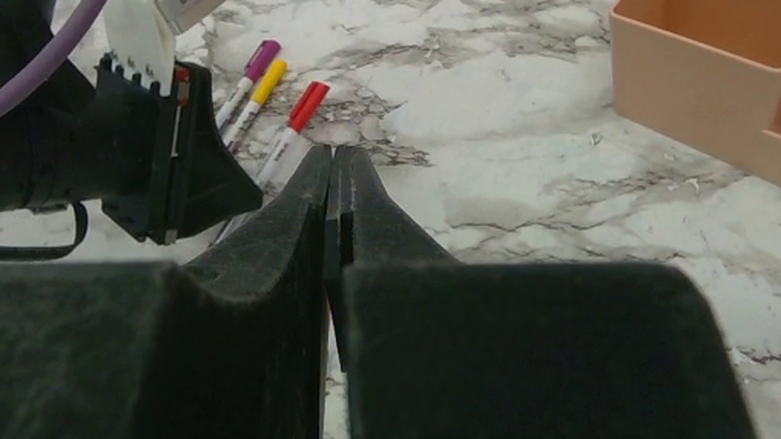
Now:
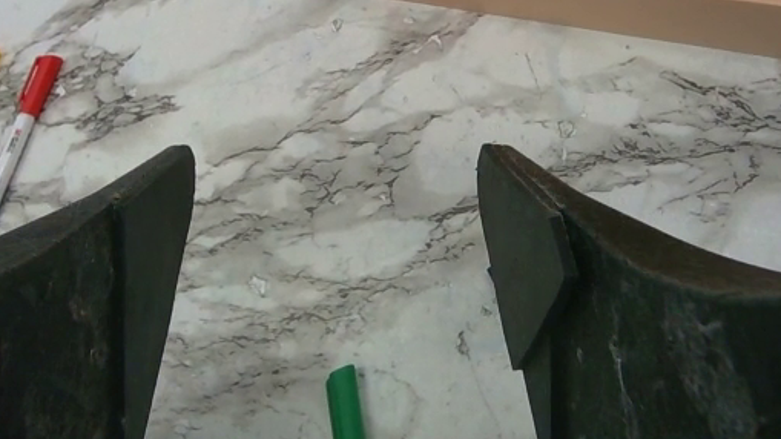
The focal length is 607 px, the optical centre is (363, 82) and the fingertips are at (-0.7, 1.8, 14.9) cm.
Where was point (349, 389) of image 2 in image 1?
out of view
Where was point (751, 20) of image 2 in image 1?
out of view
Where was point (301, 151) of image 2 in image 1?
[537, 242]
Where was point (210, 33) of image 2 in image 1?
[474, 109]
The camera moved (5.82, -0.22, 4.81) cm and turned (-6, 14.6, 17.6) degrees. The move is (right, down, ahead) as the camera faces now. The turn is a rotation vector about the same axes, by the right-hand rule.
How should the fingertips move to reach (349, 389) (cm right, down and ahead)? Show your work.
Match in image 1: out of view, so can't triangulate
Estimated depth ≈ 24.8 cm
Right of the camera ≈ -0.6 cm
Down from the camera ≈ 12.7 cm
Offset = (right, down, depth) - fingertips = (-0.6, 12.7, 24.8) - (-0.7, 1.8, 14.9) = (0.1, 10.9, 9.9) cm
If I closed now, would that point be between the fingertips? no
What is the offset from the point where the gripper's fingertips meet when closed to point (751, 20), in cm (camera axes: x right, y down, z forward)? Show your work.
Match in image 1: out of view, so can't triangulate
Estimated depth ≈ 24.8 cm
Right of the camera ≈ 16.1 cm
Down from the camera ≈ -2.6 cm
Offset = (right, down, depth) - fingertips = (16.1, -2.6, 24.8) - (-0.7, 1.8, 14.9) = (16.8, -4.4, 9.9) cm
If I closed now, would that point be between the fingertips? no
